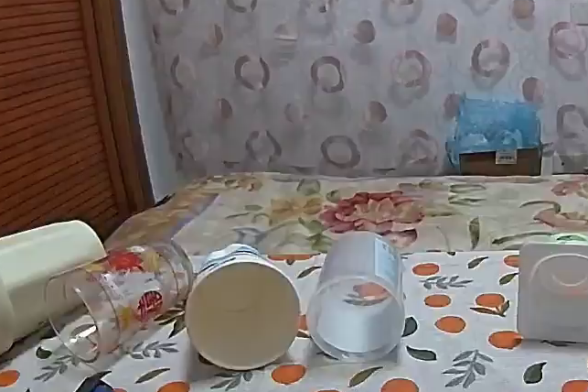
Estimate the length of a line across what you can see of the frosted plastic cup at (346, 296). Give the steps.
Actual size ~ 5.3 cm
Edge pixels: (313, 296), (402, 296)
Apparent size = 402 - 313 = 89 px
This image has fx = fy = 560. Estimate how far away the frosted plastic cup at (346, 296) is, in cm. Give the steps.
Depth = focal length * actual size / apparent size = 560 * 5.3 / 89 = 33.3 cm
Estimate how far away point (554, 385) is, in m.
0.293
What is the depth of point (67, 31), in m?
1.233
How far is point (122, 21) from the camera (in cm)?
219.2
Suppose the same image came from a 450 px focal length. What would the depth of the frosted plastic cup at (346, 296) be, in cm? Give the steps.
Depth = focal length * actual size / apparent size = 450 * 5.3 / 89 = 26.8 cm
